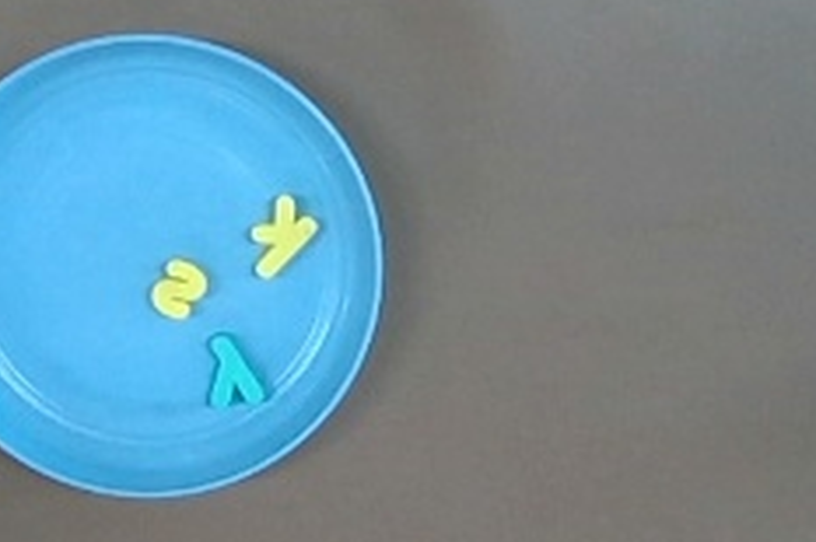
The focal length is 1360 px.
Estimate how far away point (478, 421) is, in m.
0.610
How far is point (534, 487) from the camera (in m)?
0.616
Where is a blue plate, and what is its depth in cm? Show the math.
Location: (40, 250)
Edges: (145, 36), (145, 498)
Apparent size = 498 - 36 = 462 px
Physical size ≈ 19.8 cm
Distance from the camera = focal length · physical size / apparent size = 1360 · 19.8 / 462 = 58.3 cm
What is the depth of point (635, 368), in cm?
60.9
